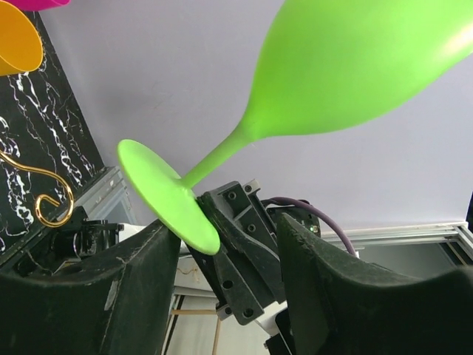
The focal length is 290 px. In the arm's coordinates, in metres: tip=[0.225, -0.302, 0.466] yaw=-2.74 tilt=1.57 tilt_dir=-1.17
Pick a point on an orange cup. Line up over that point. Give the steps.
Orange cup: at (20, 41)
Where the gripper would land: (203, 218)
Gap right in the picture ≈ -0.010 m
Gap up in the picture ≈ 0.312 m
Picture right, in the arm's axes = (cos(yaw), sin(yaw)) = (cos(-2.74), sin(-2.74)) = (-0.920, -0.391)
Picture up, in the arm's axes = (-sin(yaw), cos(yaw)) = (0.391, -0.920)
Move = gap right × picture right + gap up × picture up = -0.010 × (-0.920, -0.391) + 0.312 × (0.391, -0.920) = (0.131, -0.283) m
Target = tip + move = (0.225, -0.302) + (0.131, -0.283) = (0.356, -0.585) m
Length of the move = √(0.131² + (-0.283)²) = 0.312 m
Lined up before the move (within 0.02 m)? 0.312 ≥ 0.02, so no
